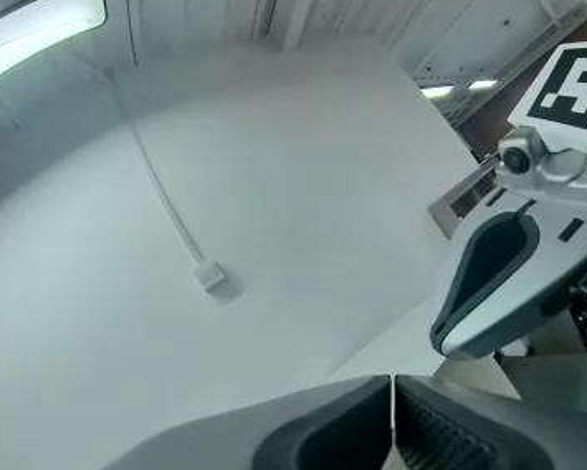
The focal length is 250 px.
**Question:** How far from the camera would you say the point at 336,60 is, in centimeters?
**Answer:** 159.2cm

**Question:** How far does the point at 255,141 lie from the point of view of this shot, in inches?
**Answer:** 48.4in

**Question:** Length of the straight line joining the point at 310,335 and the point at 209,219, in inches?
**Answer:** 24.0in

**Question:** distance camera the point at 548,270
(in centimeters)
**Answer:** 7.1cm

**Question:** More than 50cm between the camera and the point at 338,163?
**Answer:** yep

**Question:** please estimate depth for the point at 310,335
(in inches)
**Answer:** 37.8in

